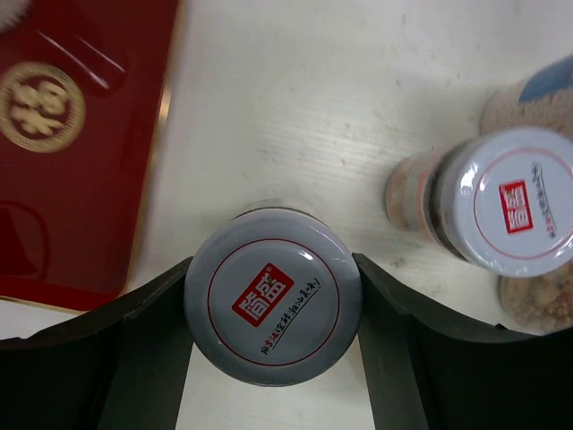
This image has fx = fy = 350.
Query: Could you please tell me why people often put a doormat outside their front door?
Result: People use a doormat to wipe dirt and moisture off their shoes before going inside.
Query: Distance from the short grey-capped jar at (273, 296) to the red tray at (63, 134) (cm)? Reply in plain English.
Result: My estimate is 19.9 cm.
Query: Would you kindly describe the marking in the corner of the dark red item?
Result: It has a round gold emblem with a decorative character-like design.
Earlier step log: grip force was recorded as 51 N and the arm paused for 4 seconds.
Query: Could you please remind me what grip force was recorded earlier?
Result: 51 N
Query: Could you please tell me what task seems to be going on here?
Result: The gripper seems to be picking up or setting down a container on the table.
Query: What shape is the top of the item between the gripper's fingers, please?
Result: The top is round, like a flat disc.
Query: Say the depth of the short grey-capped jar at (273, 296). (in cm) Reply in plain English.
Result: Around 11.4 cm.
